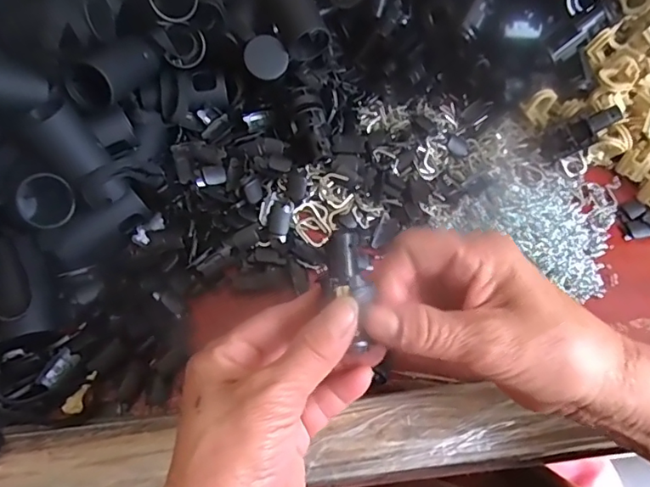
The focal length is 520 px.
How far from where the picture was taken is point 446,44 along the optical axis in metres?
0.424

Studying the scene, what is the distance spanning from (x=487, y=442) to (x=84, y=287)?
258mm

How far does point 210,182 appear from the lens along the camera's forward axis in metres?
0.356

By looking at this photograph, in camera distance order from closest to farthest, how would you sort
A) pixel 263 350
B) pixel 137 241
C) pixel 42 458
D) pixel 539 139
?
1. pixel 263 350
2. pixel 42 458
3. pixel 137 241
4. pixel 539 139

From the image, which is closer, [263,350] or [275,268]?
[263,350]

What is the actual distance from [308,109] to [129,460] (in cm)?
23.7

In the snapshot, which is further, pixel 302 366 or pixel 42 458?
pixel 42 458

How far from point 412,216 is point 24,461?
0.274 metres

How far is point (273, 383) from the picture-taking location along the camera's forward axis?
196mm

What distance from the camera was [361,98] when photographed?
40.0cm

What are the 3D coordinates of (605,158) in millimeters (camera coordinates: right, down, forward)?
(216, -66, 406)

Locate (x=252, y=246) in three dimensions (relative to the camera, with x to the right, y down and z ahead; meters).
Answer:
(-0.048, 0.002, 0.351)

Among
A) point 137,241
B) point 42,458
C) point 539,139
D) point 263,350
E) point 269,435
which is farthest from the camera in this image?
point 539,139

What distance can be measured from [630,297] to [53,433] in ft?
1.208

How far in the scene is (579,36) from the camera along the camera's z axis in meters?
0.390

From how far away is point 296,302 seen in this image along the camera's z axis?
0.242 metres

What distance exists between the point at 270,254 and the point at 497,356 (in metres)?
0.179

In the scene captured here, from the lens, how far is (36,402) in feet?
0.926

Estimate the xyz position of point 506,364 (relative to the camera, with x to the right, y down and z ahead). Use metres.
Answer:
(0.071, 0.047, 0.206)

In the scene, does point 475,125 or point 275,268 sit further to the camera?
point 475,125

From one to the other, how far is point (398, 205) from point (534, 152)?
0.126 metres

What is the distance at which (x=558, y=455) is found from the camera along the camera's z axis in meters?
0.295

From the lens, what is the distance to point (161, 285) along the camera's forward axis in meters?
0.332
